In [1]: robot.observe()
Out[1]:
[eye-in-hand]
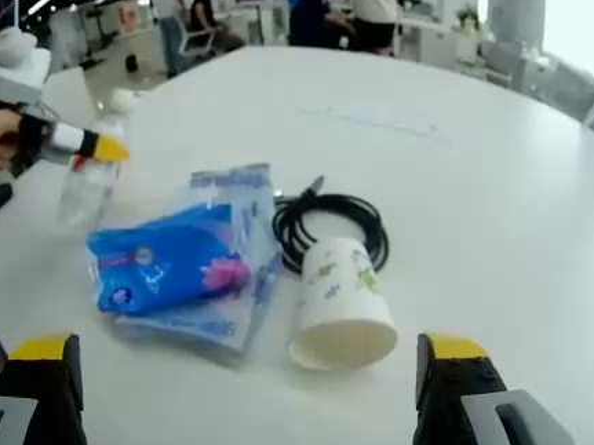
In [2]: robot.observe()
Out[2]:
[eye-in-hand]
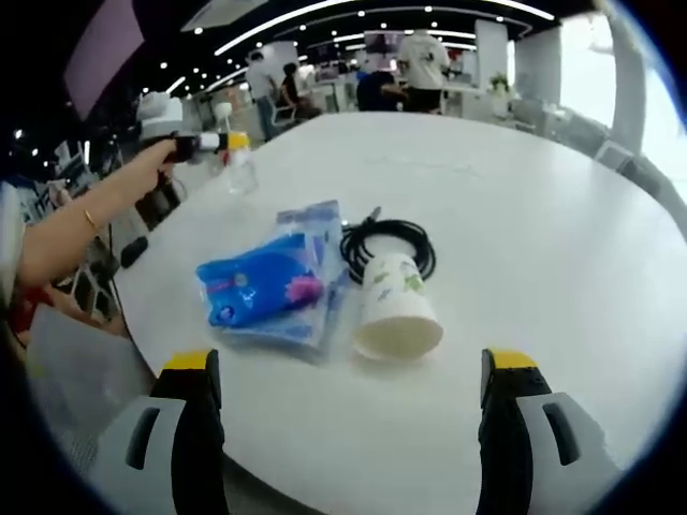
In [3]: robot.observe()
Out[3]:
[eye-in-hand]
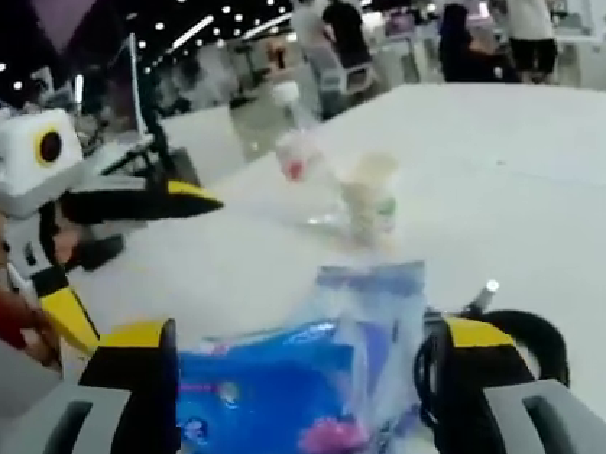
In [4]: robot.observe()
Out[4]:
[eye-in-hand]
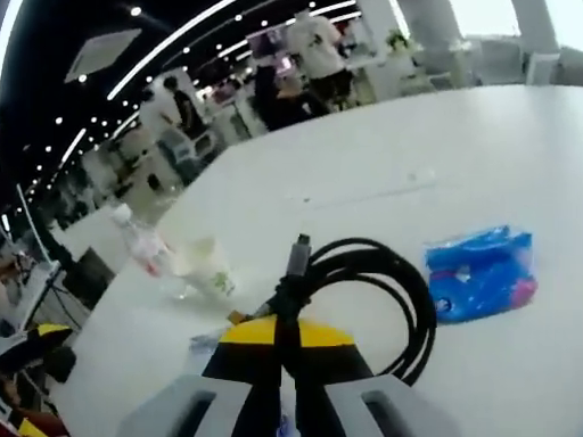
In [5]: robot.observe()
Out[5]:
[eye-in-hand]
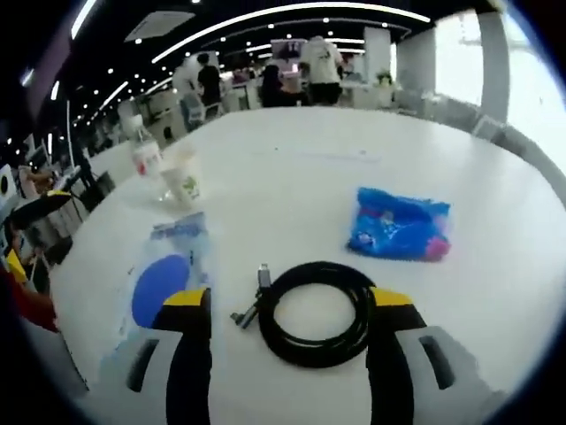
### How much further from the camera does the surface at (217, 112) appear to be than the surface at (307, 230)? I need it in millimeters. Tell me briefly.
About 2347 millimeters further away.

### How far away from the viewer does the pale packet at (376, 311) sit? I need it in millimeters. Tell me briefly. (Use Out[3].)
Depth: 234 millimeters.

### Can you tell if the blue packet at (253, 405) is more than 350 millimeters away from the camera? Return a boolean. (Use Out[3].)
False

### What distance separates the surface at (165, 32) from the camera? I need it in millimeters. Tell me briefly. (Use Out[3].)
The camera is 3872 millimeters from the surface at (165, 32).

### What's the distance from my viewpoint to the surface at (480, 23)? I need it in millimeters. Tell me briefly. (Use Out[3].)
I'd estimate 2106 millimeters.

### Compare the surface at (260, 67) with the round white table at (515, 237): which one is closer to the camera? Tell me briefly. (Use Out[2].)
The nearer one is the round white table at (515, 237).

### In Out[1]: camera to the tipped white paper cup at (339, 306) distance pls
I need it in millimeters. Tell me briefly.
The depth is 160 millimeters.

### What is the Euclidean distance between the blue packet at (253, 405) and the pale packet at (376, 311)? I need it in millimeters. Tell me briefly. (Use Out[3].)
Just about 120 millimeters.

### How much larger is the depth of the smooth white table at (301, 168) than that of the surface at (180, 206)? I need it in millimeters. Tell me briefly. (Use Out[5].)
52 millimeters, approximately.

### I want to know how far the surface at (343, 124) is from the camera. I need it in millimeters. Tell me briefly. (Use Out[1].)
The surface at (343, 124) sits about 467 millimeters away.

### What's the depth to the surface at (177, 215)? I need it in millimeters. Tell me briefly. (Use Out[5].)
Roughly 273 millimeters from the viewpoint.

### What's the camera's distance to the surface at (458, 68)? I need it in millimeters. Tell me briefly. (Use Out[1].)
Its depth is about 2308 millimeters.

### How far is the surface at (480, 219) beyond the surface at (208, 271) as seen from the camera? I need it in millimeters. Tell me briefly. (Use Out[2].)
It's 88 millimeters deeper.

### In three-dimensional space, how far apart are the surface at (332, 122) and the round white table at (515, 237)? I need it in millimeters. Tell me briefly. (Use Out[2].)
Looks like 853 millimeters.

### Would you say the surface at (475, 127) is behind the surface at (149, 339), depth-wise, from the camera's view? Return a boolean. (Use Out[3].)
True

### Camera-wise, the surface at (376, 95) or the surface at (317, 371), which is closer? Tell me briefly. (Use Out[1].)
The surface at (317, 371) sits closer.

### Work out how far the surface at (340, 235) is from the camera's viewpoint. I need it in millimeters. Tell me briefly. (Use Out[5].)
It's roughly 212 millimeters from the lens.

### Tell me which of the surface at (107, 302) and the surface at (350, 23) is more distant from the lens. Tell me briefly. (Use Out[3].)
I think the surface at (350, 23).

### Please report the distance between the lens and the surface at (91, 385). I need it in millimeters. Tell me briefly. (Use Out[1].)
Somewhere near 162 millimeters.

